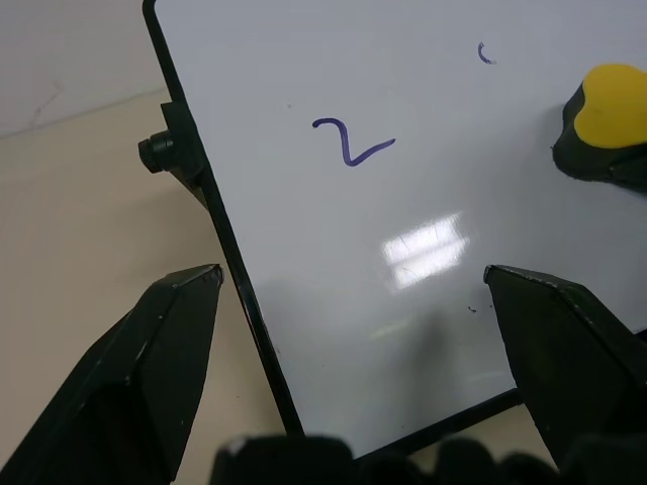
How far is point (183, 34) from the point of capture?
6.07 inches

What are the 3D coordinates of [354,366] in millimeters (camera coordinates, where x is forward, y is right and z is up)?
(120, 9, -36)

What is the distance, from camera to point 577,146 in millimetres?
126

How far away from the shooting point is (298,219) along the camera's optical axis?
5.28 inches

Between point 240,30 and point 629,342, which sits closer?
point 629,342

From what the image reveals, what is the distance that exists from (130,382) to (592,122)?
141mm

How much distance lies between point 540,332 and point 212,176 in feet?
0.359

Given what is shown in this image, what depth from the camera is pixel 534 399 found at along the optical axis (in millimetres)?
83

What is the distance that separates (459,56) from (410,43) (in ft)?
0.062

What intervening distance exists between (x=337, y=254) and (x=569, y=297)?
0.230ft

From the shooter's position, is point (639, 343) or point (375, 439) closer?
point (639, 343)

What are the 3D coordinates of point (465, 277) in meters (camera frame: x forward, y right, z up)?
(0.126, 0.045, -0.010)

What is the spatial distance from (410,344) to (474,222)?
4.5 cm

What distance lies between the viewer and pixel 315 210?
0.135m

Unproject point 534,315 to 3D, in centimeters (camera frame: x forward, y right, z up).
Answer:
(8.3, 4.4, -1.5)

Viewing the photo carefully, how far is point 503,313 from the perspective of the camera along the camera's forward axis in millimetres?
97

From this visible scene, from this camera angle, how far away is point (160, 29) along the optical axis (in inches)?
6.09

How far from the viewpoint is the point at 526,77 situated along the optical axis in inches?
5.75

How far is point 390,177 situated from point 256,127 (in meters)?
0.051

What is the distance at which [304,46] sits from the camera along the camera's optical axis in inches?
5.98

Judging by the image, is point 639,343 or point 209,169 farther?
point 209,169
